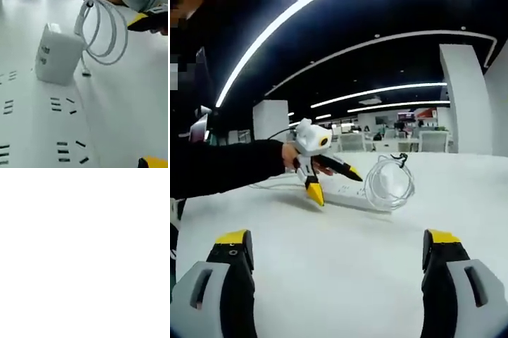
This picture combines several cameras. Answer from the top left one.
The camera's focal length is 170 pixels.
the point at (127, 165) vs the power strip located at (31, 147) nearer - The power strip located at (31, 147).
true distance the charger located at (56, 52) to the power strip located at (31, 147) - 8.2 centimetres.
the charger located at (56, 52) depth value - 14.7 centimetres.
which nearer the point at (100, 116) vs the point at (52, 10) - The point at (100, 116).
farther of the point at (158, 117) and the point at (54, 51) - The point at (158, 117).
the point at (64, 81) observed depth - 16.4 centimetres.
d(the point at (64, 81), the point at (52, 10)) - 40.0 centimetres.
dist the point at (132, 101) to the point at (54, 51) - 11.2 centimetres.
